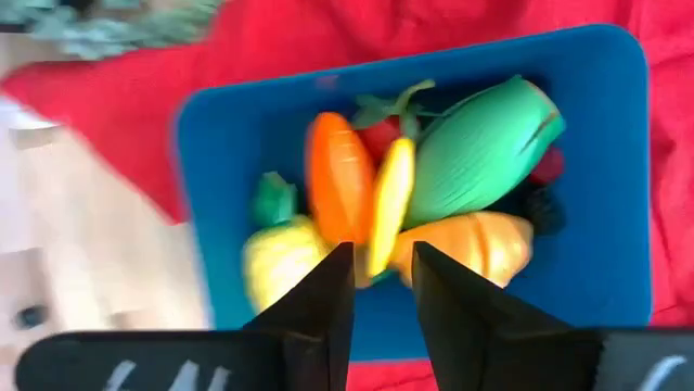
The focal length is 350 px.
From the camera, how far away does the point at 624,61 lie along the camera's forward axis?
0.425 feet

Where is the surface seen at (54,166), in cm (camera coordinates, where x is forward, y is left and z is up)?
(23.8, 20.5, 2.0)

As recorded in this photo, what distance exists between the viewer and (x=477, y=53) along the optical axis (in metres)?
0.135

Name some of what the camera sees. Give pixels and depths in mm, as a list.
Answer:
- full tub (607,163): 149 mm

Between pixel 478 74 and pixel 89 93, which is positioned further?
pixel 89 93

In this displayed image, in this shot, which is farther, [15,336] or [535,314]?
[15,336]

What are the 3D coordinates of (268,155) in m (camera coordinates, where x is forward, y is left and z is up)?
(0.206, 0.050, 0.024)

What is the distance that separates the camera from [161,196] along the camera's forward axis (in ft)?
0.740

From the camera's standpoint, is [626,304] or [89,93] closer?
[626,304]

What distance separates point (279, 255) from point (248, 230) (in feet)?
0.109

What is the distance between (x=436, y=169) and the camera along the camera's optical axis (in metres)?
0.163

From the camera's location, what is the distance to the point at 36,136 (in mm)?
237

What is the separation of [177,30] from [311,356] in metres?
0.220

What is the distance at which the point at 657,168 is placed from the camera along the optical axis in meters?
0.180

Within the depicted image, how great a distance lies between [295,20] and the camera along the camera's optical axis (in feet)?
0.642

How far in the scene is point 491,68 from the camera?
158 mm

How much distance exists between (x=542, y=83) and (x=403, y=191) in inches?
3.73

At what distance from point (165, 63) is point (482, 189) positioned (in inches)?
7.48
